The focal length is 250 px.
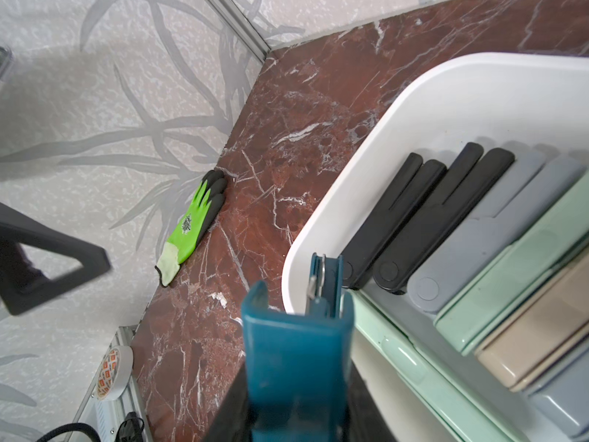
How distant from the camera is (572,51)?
0.701ft

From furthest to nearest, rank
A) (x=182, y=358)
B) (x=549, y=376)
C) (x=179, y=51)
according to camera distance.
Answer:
(x=179, y=51) > (x=182, y=358) > (x=549, y=376)

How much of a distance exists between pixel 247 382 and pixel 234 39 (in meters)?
0.695

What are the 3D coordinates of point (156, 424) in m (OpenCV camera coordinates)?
(-0.223, 0.307, 0.398)

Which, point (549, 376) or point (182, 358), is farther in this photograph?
point (182, 358)

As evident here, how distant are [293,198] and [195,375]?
29.2cm

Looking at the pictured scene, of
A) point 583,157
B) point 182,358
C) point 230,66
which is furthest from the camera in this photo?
point 230,66

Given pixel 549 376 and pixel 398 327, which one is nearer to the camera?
pixel 549 376

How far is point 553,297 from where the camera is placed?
0.149 meters

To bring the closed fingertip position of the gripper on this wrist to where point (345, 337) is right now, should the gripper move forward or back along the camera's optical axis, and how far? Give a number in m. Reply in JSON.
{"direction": "back", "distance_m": 0.037}

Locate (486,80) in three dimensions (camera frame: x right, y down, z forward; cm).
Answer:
(15.5, -10.5, 20.0)

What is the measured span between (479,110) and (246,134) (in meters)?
0.405

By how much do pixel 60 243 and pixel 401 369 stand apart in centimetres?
23.4

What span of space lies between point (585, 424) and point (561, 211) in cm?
11.0

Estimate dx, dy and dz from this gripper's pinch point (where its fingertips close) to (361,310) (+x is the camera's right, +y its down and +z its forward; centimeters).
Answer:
(5.8, 2.2, 12.0)

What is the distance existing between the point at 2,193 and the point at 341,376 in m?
0.634

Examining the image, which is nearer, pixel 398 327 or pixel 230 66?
pixel 398 327

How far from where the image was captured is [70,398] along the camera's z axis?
58.0 centimetres

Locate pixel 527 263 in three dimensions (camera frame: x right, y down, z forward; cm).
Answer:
(15.2, 2.6, 16.1)

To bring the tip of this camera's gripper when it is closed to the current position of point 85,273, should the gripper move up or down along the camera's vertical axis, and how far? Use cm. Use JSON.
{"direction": "up", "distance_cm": 2.3}

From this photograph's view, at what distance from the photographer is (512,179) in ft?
0.616

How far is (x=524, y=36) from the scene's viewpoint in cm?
24.2

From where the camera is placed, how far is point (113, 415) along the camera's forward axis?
48.2cm

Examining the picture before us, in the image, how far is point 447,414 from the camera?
6.42 inches

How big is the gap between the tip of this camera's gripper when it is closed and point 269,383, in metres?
0.036

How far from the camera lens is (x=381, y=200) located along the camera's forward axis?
0.809ft

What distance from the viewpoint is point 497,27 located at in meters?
0.261
